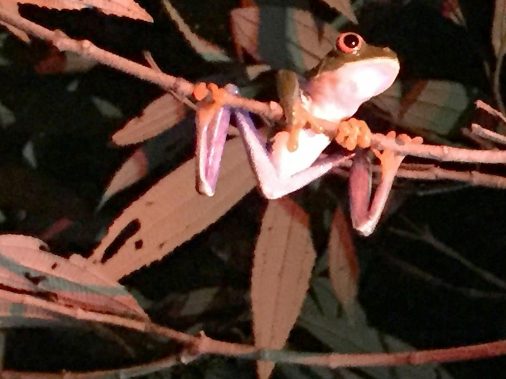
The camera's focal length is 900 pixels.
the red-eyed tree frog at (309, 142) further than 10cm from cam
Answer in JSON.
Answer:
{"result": true}
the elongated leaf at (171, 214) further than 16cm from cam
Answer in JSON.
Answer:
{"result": true}
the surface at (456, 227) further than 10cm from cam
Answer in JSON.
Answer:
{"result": true}
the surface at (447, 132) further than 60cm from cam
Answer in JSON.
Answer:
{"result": false}
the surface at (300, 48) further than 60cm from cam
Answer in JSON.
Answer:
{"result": false}
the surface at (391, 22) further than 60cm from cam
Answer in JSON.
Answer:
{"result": false}
